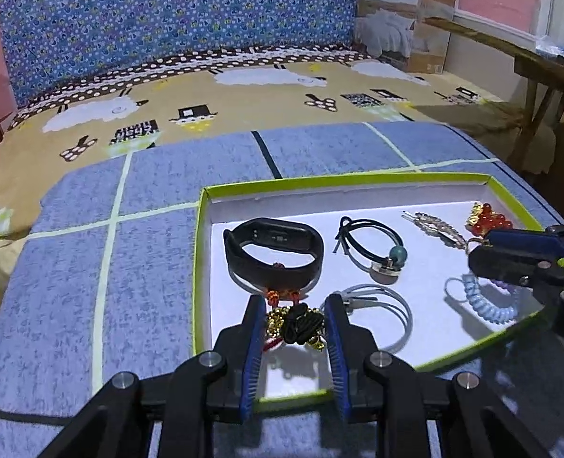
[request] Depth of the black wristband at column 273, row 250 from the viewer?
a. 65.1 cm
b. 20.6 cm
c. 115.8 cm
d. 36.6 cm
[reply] b
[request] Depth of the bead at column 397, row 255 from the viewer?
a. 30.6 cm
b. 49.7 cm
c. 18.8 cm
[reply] c
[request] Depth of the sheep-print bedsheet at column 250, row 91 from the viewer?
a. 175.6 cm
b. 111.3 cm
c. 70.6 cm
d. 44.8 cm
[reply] c
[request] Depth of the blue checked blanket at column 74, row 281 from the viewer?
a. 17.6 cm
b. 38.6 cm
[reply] a
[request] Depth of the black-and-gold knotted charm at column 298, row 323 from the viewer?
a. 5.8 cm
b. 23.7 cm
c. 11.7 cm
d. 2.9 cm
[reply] c
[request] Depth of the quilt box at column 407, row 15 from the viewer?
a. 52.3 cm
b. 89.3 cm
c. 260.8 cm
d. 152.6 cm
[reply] b
